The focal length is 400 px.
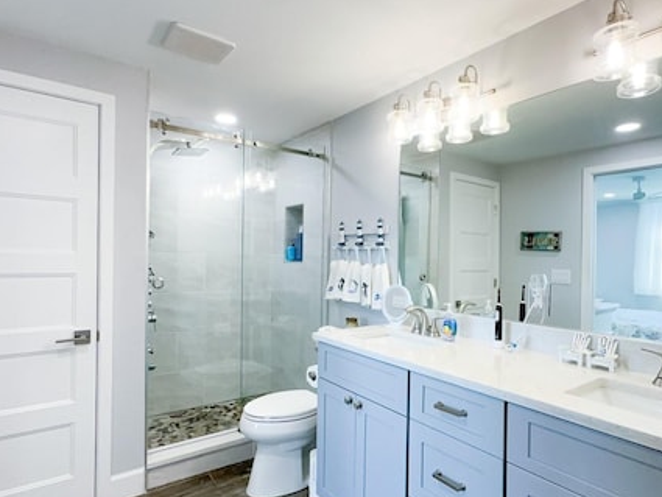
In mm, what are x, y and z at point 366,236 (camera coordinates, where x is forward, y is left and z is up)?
(2691, -245, 79)

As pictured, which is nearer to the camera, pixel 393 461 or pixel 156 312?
pixel 393 461

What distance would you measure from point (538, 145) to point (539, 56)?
372mm

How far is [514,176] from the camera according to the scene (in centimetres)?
190

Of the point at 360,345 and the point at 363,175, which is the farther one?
the point at 363,175

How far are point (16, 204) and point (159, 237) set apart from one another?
1.30 m

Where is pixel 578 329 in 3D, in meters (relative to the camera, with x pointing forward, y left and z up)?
(1.64, -1.04, -0.34)

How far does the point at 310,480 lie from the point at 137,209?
1.77 m

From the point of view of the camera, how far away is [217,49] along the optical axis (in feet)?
6.68

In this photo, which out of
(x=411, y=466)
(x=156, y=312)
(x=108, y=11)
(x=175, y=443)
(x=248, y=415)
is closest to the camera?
(x=411, y=466)

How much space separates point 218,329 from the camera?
3.56 m

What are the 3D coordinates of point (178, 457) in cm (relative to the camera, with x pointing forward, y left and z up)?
(240, 90, -125)

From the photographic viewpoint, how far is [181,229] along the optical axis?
11.1ft

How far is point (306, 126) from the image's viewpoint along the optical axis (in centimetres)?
322

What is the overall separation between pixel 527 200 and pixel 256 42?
1487 millimetres

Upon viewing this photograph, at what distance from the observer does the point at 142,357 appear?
7.52ft

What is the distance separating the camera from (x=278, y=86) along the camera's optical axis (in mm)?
2481

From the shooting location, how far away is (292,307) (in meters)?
3.51

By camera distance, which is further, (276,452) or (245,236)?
(245,236)

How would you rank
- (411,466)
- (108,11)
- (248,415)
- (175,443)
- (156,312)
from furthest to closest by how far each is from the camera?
(156,312)
(175,443)
(248,415)
(108,11)
(411,466)

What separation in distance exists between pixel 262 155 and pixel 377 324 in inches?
73.0

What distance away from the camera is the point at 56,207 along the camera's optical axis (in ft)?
6.81

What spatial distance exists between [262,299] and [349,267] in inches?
49.0
